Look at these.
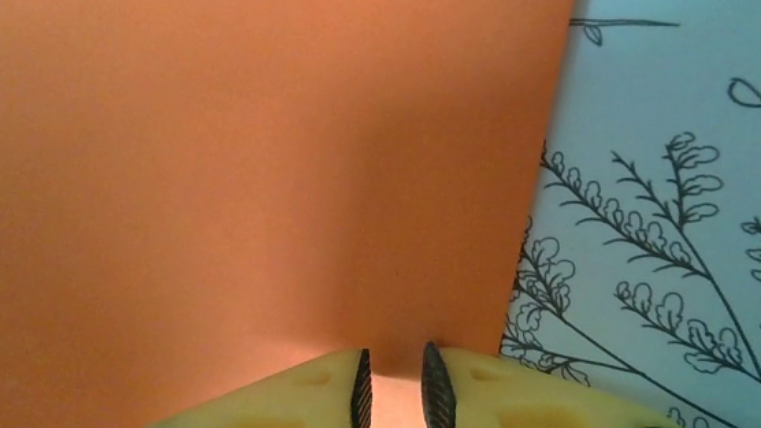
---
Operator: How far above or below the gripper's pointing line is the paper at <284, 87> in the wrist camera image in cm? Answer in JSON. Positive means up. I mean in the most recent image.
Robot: {"up_cm": 4.7}
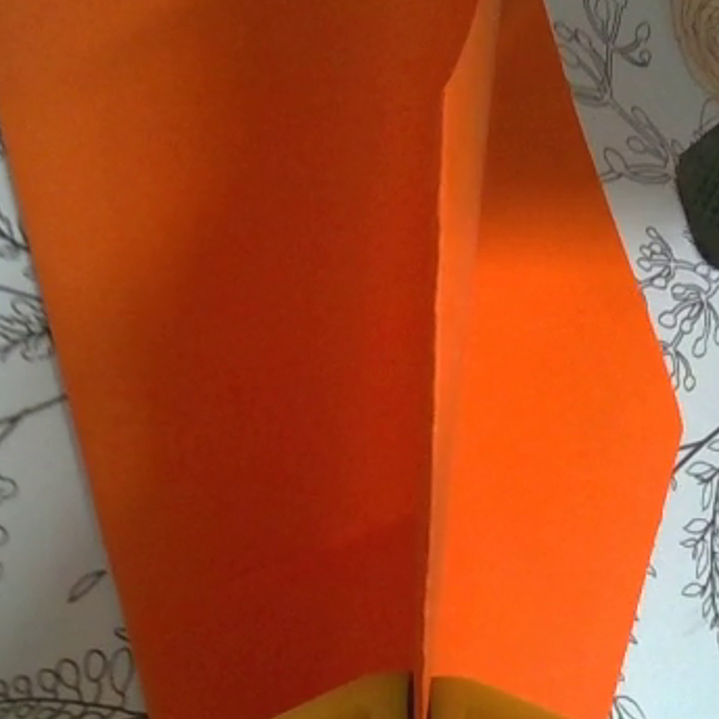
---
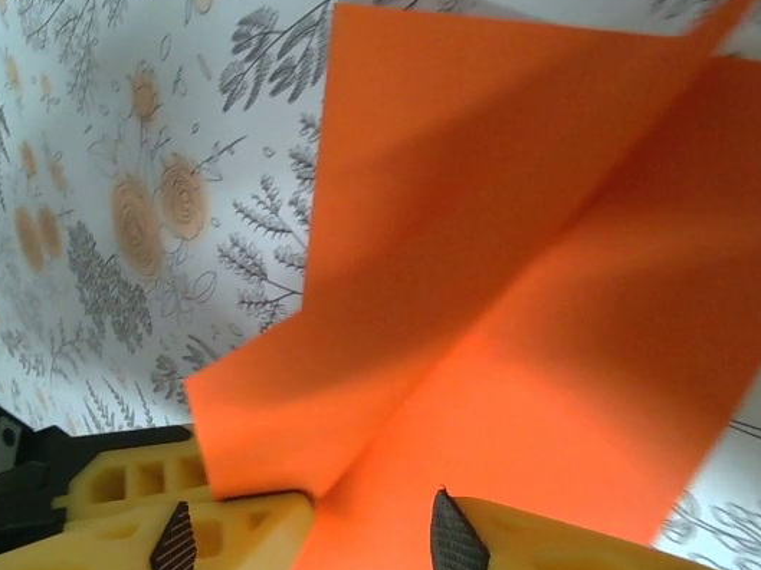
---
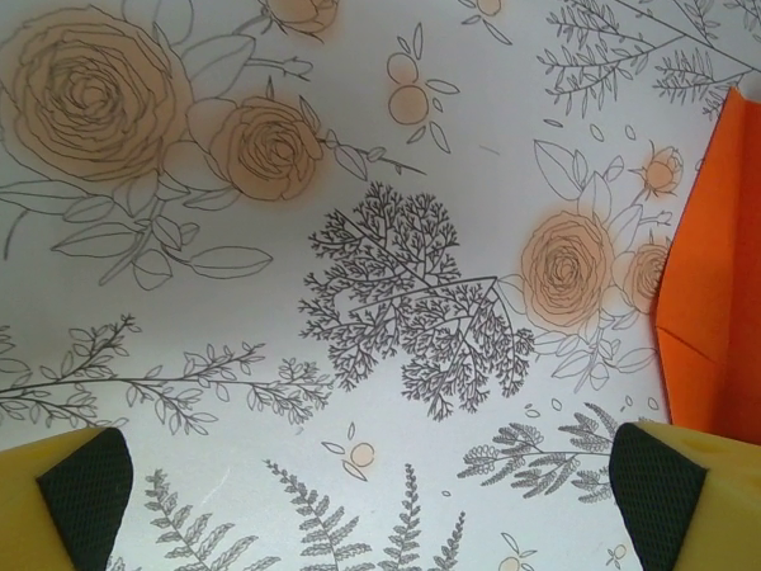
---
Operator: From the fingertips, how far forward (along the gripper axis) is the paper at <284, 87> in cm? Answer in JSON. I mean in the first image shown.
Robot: {"estimate_cm": 1.5}
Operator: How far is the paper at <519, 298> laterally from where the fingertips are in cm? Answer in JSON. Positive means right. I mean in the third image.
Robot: {"right_cm": 4.1}
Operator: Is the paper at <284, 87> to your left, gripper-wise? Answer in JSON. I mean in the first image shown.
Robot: {"estimate": true}
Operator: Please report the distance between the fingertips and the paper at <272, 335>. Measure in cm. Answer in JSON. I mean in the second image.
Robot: {"estimate_cm": 5.2}
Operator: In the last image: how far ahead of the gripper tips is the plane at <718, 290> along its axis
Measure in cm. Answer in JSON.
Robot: {"estimate_cm": 10.4}
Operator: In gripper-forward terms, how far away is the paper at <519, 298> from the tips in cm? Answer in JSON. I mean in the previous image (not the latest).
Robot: {"estimate_cm": 3.1}
